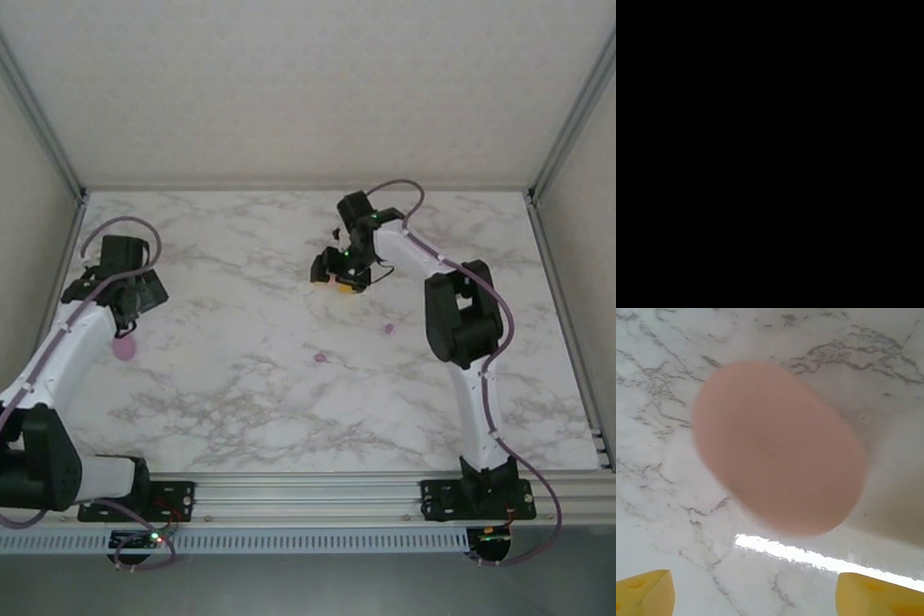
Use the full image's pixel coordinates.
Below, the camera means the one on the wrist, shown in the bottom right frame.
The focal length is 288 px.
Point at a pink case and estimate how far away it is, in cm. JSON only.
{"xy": [779, 447], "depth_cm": 11.1}
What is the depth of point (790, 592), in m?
0.13
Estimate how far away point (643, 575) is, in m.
0.09
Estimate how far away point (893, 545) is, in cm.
10.3
